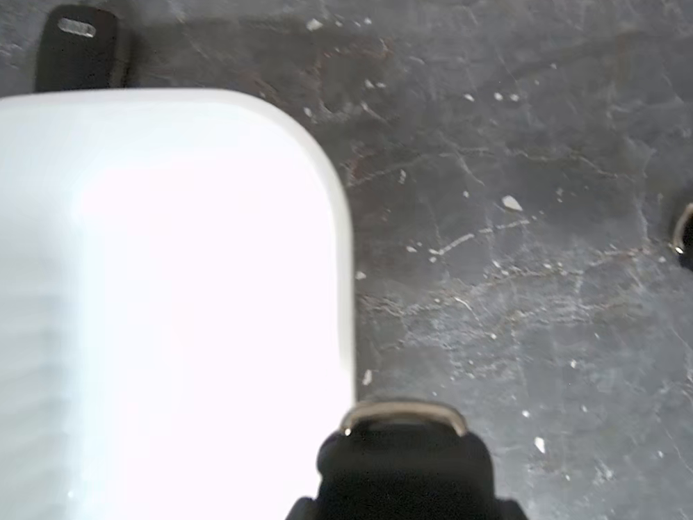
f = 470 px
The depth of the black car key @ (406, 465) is 0.083 m.
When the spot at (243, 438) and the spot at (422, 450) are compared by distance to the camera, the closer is the spot at (422, 450).
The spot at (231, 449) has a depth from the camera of 0.232 m.
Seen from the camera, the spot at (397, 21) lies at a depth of 0.217 m.
